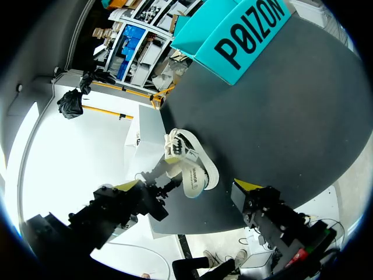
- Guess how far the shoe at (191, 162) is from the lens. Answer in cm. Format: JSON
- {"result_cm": 31.8}
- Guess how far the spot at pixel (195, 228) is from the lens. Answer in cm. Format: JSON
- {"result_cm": 33.7}
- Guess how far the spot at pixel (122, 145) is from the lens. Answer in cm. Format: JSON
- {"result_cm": 161.2}
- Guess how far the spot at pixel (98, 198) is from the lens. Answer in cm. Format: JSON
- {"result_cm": 6.0}
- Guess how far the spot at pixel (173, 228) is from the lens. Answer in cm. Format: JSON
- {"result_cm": 42.8}
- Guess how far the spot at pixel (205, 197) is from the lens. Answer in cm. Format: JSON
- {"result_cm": 33.6}
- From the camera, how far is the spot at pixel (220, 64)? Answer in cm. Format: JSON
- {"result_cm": 25.8}
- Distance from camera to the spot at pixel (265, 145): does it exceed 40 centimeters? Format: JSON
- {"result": false}
